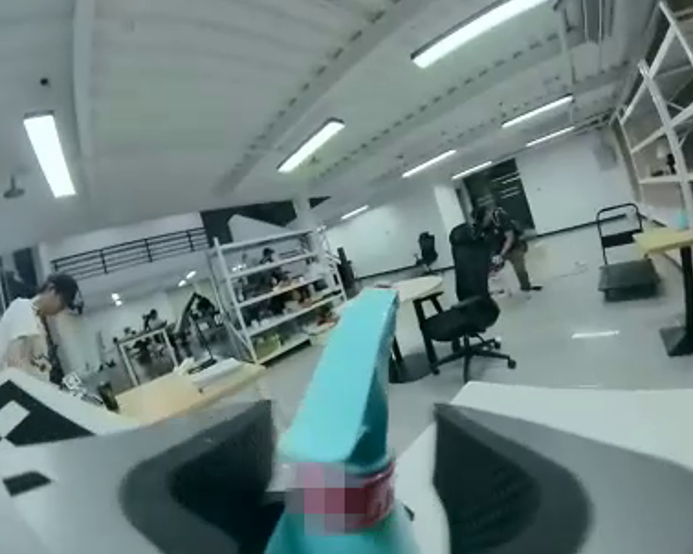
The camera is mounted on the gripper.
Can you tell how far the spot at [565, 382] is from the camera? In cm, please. about 150 centimeters
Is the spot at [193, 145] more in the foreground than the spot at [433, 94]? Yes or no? yes
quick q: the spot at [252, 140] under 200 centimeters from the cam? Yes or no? no
